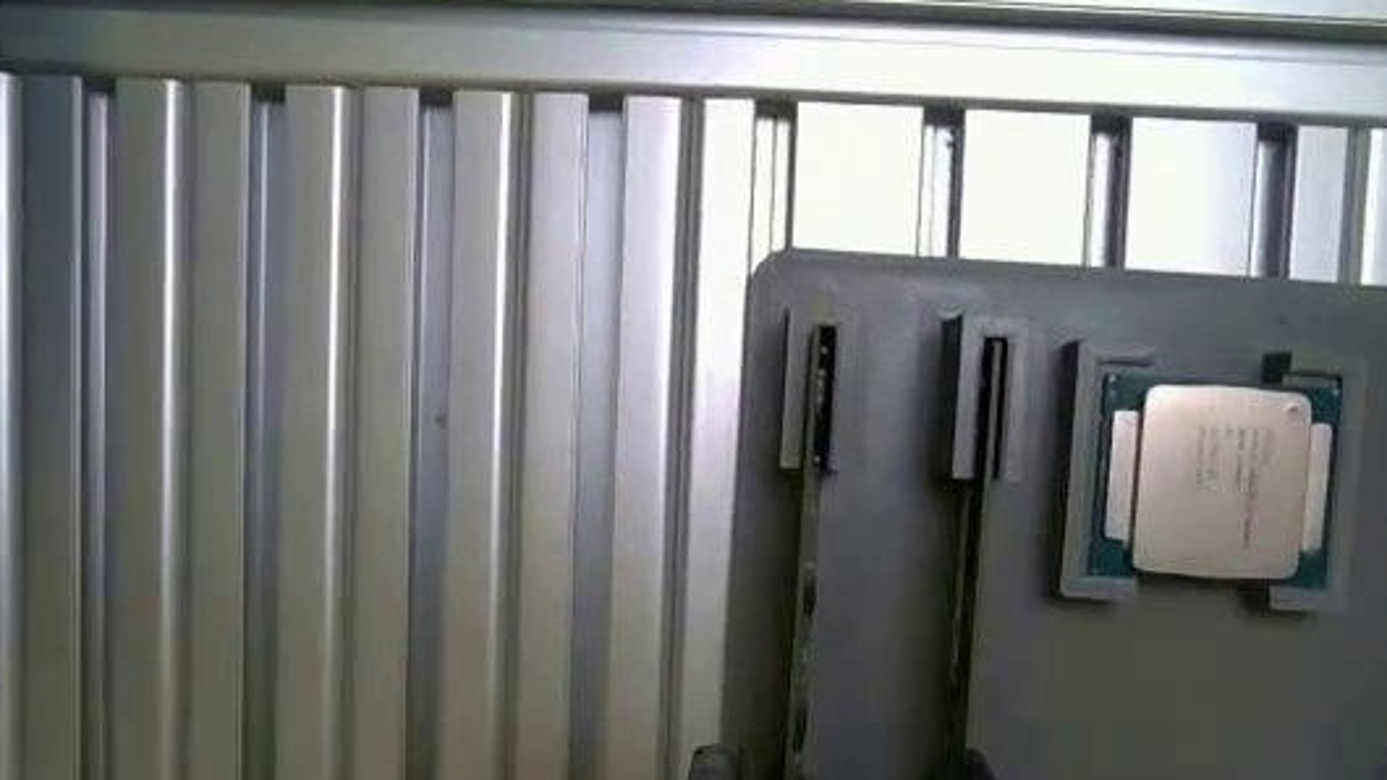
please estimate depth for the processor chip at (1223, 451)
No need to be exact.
~23 centimetres
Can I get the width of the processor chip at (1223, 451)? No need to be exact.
~4 centimetres
